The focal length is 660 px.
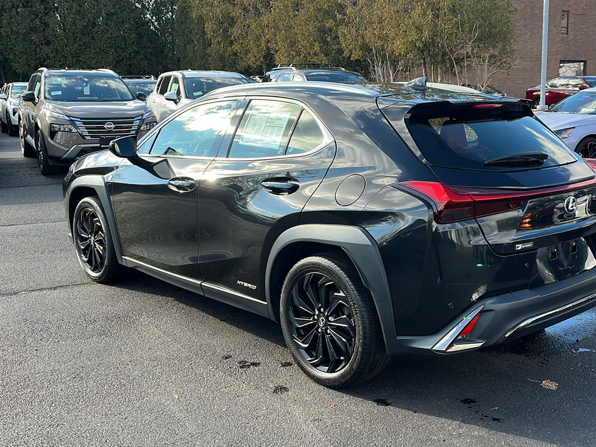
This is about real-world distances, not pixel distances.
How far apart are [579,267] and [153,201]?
298 cm

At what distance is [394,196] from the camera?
333cm

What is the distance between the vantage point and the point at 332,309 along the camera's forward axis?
3.71 m

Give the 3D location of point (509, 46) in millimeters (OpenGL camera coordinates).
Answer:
(7867, 6563, -23961)

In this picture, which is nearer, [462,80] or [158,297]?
[158,297]

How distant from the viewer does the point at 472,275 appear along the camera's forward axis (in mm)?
3182

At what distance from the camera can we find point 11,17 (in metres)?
40.4

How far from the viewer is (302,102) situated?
4.04 m

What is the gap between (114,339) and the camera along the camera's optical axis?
15.1ft

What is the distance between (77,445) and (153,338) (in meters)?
1.37

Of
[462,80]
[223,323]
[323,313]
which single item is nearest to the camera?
[323,313]

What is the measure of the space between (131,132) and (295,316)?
8630mm

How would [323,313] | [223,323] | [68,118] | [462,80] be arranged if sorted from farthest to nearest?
[462,80] > [68,118] > [223,323] > [323,313]

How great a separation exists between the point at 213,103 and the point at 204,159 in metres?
0.47

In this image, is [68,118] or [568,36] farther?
[568,36]

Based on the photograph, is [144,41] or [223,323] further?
[144,41]

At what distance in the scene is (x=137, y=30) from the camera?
44281 millimetres

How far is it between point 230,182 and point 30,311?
211cm

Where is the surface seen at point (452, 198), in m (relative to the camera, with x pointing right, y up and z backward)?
(0.76, 0.12, -3.18)

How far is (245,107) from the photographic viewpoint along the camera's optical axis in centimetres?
441

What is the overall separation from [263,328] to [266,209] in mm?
1177

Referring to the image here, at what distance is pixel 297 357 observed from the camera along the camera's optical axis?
3936mm

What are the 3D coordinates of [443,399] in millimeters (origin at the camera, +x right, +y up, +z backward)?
(813, -983, -3619)
